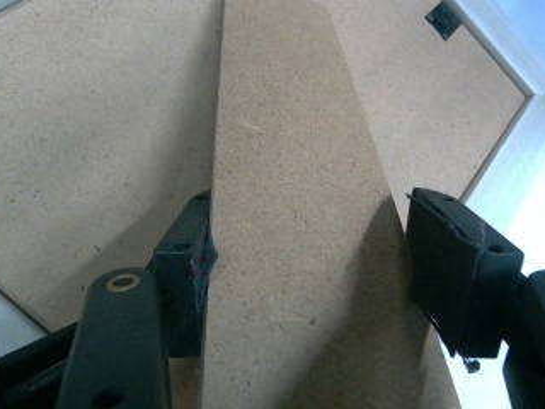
Please determine whether pixel 29,92 is closer to the camera than pixel 123,159. Answer: no
Identify whichever of pixel 120,84 and the brown fibreboard stand strip at 300,171 lies farther from the camera. Answer: pixel 120,84
Relative to the camera, is pixel 195,157 nearer than pixel 438,38? Answer: yes
Say how far the brown fibreboard stand strip at 300,171 is from pixel 29,92. Answer in centimetres. Digits only. Answer: 10.1
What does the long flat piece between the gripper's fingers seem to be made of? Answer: It seems to be made of fibreboard or a similar pressed wood material.
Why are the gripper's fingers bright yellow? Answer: They aren't yellow; they're black.
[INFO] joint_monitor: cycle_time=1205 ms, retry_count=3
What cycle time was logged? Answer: The logged cycle time was 1205 ms.
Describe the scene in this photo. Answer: Two dark gripper fingers sit on either side of a long, plain brown board. Behind it is a speckled brown surface with soft shadows, and a pale frame runs along the right side with a small black square piece near the top.
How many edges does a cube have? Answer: Twelve edges
